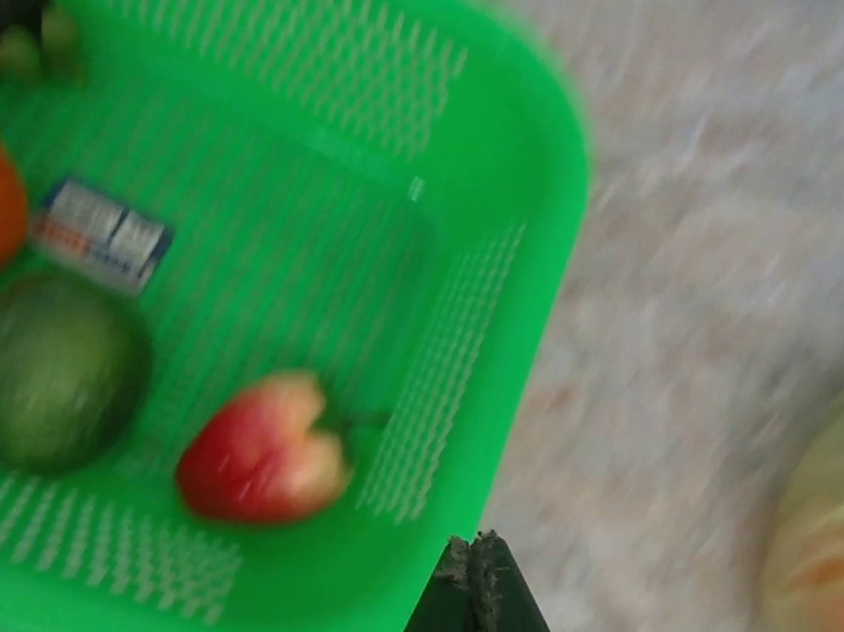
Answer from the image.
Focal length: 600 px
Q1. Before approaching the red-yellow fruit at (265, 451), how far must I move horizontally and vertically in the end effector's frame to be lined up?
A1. 79 mm left, then 61 mm down.

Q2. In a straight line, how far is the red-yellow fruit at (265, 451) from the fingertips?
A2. Around 154 mm.

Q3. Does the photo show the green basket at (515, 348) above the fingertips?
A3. Yes.

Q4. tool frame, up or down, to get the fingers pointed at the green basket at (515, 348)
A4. Down.

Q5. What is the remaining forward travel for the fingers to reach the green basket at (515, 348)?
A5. Around 127 mm.

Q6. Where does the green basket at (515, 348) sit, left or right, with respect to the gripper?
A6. Right.

